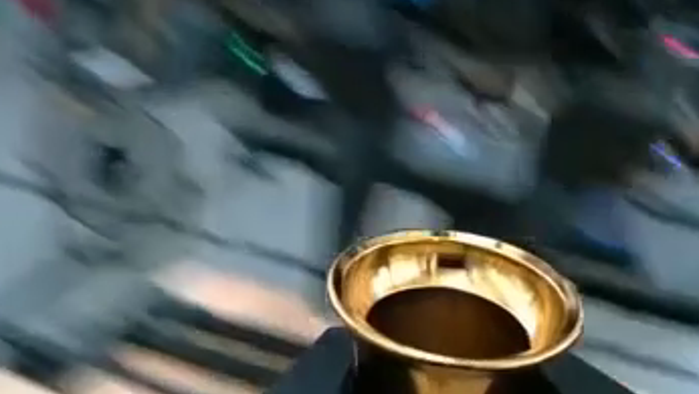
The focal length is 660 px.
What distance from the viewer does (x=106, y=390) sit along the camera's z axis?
57.4cm

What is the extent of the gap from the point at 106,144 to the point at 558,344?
2.56m

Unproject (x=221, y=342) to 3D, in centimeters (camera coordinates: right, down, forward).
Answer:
(-13.0, 14.8, 65.8)

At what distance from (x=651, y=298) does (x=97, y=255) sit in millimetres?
2192

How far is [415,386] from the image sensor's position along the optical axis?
0.08 metres

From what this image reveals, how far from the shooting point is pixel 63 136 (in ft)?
8.11

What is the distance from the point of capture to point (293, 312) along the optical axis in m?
0.74

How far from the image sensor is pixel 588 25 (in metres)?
0.17

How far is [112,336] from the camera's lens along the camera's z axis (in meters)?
0.65

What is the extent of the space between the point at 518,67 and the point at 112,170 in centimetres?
248.6

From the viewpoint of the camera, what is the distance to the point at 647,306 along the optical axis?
0.82 m

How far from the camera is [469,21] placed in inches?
6.93

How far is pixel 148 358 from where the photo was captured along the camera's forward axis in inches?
24.79

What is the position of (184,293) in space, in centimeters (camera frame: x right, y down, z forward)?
(-18.6, 11.1, 74.1)

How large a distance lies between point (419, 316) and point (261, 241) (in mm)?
2693

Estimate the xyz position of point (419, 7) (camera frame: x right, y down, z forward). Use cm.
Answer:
(1.9, -5.1, 17.9)
